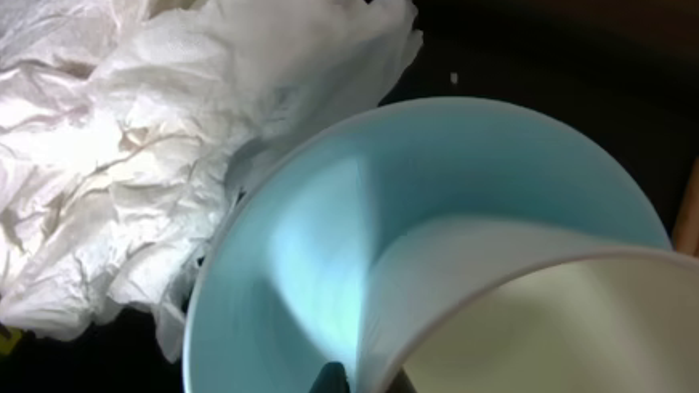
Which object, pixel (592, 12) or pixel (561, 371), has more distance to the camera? Pixel (592, 12).
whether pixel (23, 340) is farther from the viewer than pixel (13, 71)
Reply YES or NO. YES.
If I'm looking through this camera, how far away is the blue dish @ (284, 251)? Roughly 15 centimetres.
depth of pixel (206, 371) Roughly 12 centimetres.
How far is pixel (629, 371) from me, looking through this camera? Roughly 12 centimetres.
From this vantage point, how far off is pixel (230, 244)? Roughly 12 centimetres.
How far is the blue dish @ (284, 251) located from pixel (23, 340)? Roughly 8 centimetres.
